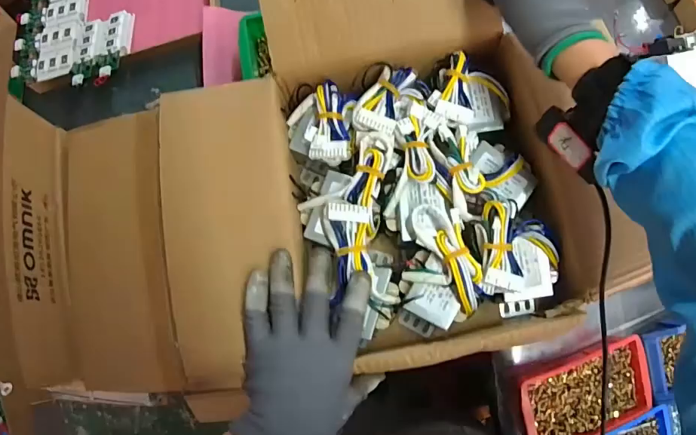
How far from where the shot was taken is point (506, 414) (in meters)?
0.621

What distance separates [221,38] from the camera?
27.23 inches

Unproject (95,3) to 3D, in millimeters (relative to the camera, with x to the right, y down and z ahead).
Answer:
(-528, -402, 762)

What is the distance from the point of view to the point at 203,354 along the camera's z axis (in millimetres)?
377

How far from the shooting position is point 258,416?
1.112ft

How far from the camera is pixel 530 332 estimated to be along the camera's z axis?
1.192 ft

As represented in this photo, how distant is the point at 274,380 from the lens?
13.48 inches

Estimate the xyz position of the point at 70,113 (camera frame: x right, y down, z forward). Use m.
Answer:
(-0.545, -0.175, 0.767)

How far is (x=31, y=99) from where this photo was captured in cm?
73.7

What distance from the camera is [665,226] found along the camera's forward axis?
254 mm

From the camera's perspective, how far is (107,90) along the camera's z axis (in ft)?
2.432
